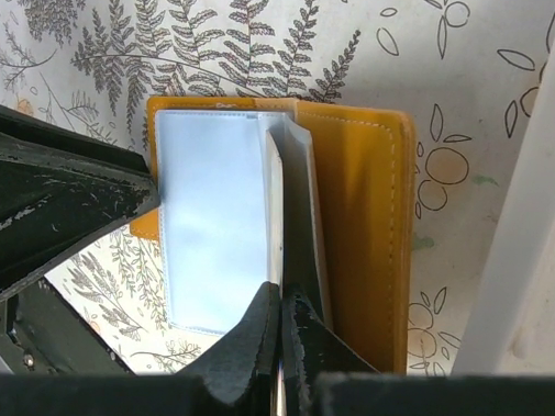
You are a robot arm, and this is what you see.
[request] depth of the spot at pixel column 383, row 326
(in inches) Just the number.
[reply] 5.4
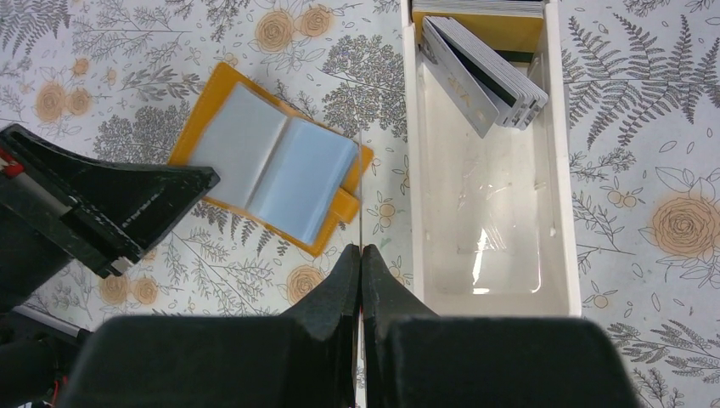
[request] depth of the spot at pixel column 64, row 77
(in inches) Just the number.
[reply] 15.9
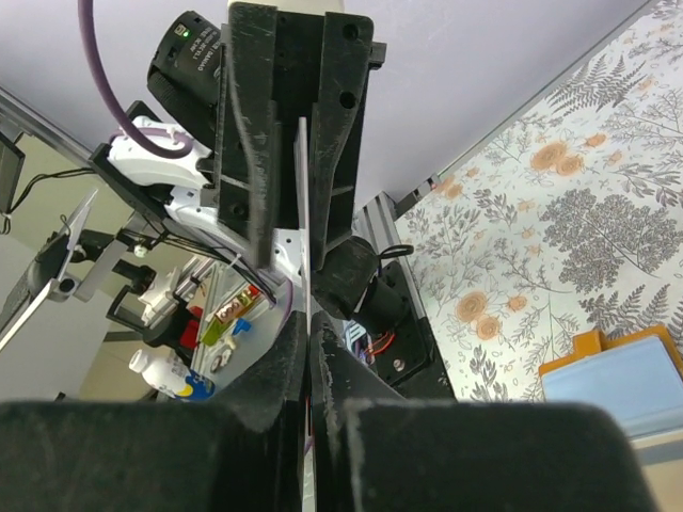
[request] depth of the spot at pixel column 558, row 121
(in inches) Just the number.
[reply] 24.3
